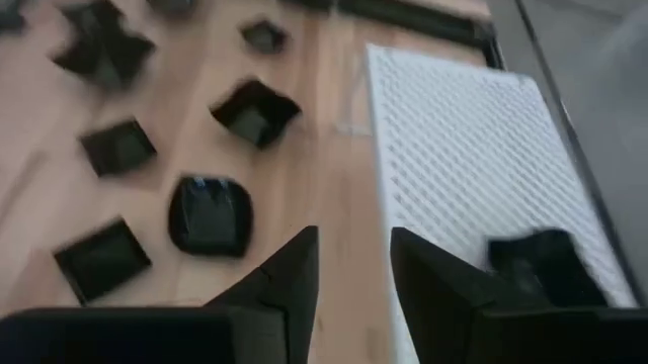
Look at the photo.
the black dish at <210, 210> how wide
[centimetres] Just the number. 8.4
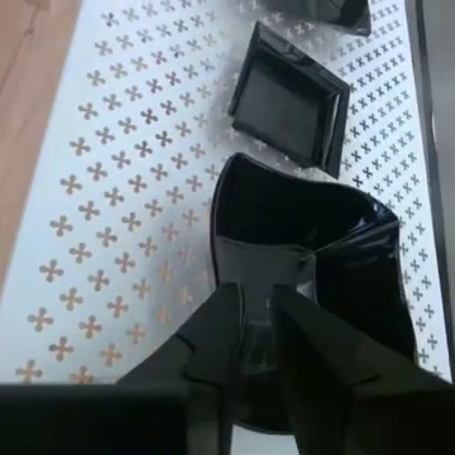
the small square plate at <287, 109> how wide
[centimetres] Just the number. 6.0
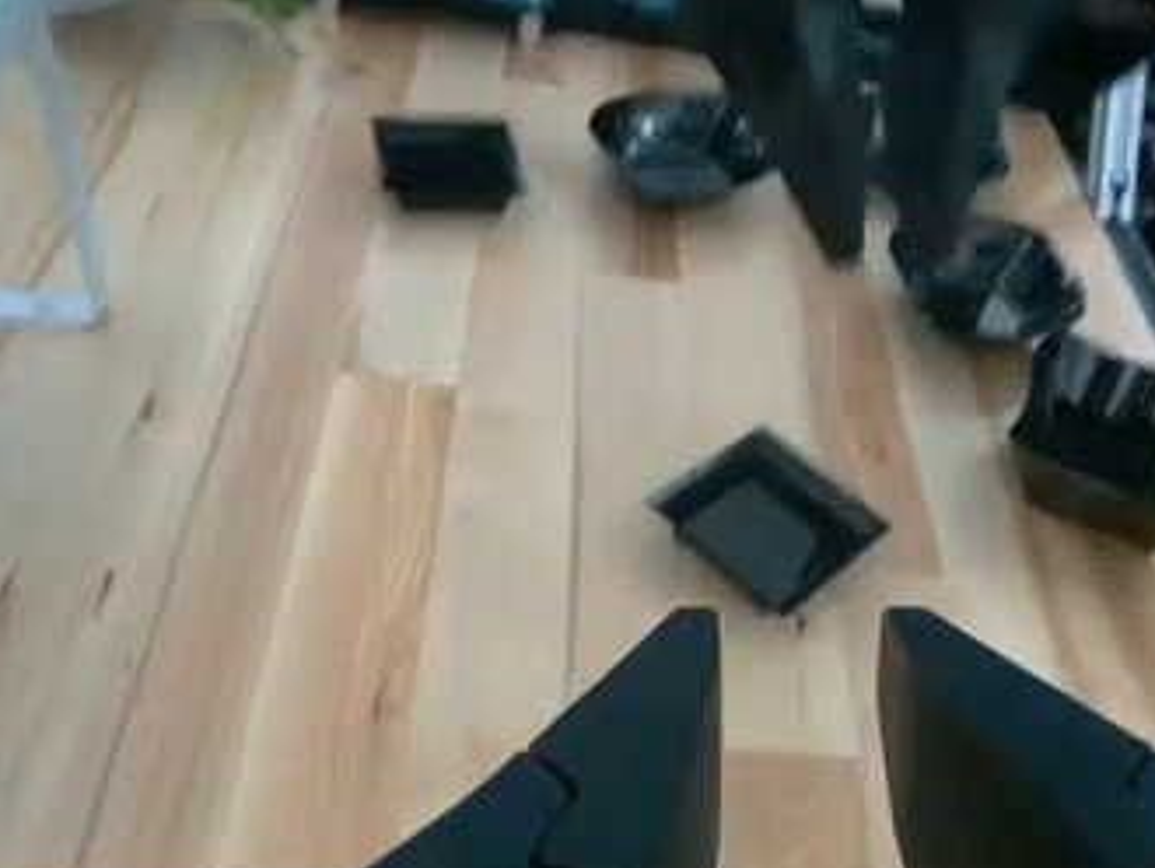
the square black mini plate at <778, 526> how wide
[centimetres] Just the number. 6.1
